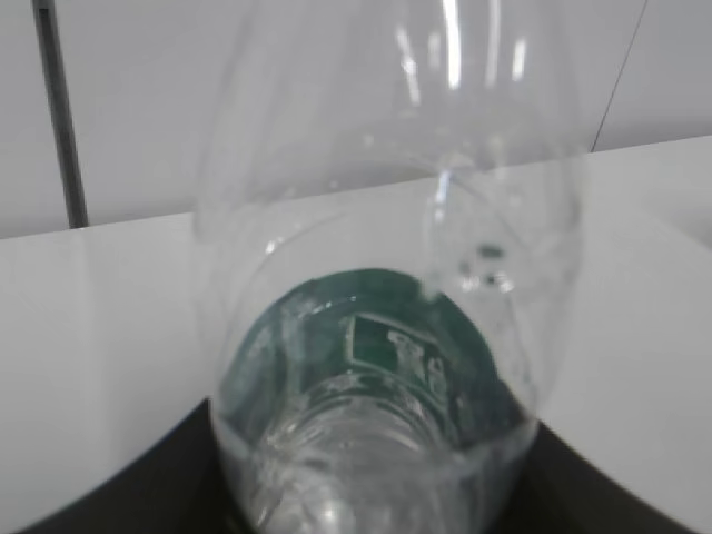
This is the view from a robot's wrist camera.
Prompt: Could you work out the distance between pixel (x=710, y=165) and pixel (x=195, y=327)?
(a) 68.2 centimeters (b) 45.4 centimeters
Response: (b) 45.4 centimeters

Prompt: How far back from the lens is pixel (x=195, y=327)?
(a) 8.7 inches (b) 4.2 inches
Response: (a) 8.7 inches

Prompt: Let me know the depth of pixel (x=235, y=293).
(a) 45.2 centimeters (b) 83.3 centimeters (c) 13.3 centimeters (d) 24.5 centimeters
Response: (d) 24.5 centimeters

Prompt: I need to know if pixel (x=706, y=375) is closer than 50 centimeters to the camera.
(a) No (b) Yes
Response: (b) Yes

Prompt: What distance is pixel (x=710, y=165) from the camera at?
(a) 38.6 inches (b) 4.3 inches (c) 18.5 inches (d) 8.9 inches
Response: (c) 18.5 inches

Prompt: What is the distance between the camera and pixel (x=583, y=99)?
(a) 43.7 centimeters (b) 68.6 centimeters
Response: (a) 43.7 centimeters

